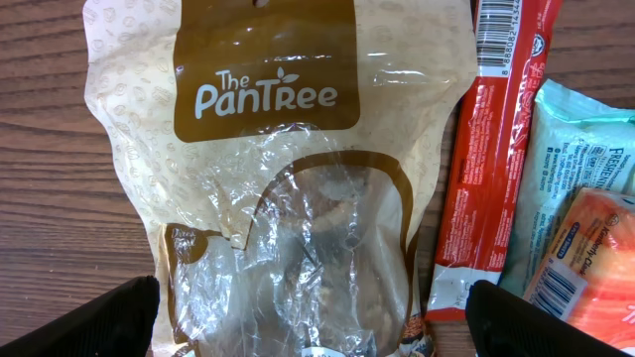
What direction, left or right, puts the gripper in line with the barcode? Right, I think.
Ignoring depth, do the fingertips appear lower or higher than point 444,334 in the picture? The fingertips are higher in the picture.
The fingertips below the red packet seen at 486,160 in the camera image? Yes.
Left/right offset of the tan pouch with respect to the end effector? Roughly 0.7 inches left for the tan pouch.
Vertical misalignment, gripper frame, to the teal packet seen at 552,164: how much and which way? Just 1.1 inches up.
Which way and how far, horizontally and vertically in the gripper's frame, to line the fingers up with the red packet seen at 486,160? It's 2.7 inches right and 0.9 inches up in the gripper's frame.
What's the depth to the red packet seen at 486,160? It's roughly 5.1 inches from the lens.
